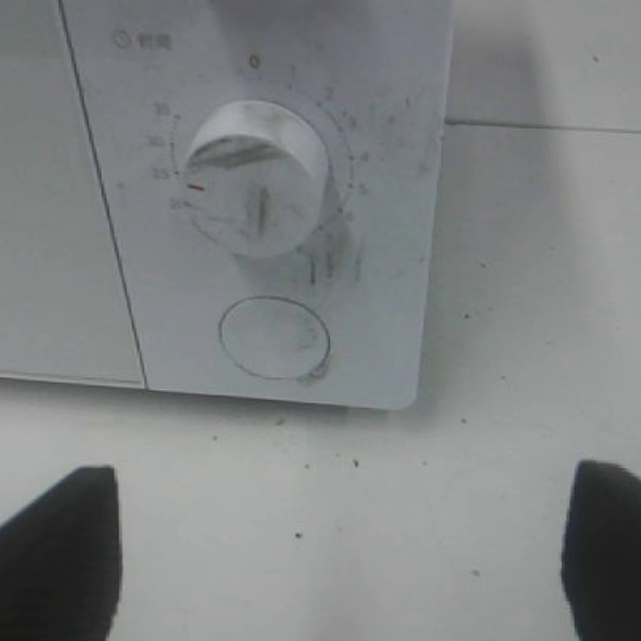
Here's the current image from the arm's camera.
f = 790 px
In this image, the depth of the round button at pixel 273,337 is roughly 25.3 cm.
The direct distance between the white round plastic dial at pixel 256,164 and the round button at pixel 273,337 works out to 7.4 cm.
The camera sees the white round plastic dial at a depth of 19.3 cm.
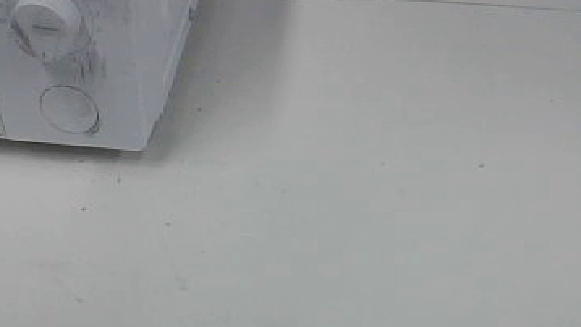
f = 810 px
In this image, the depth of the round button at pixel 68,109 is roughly 50.8 cm.
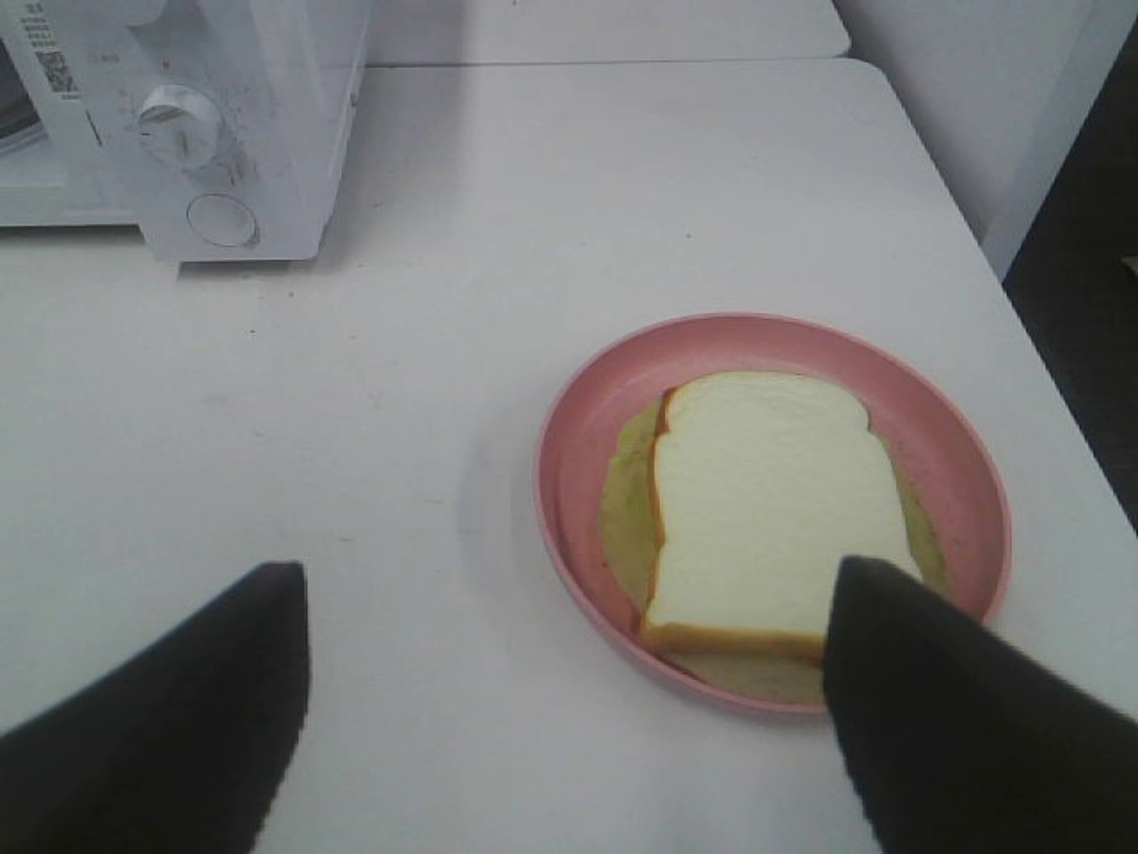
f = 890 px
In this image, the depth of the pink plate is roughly 41.9 cm.
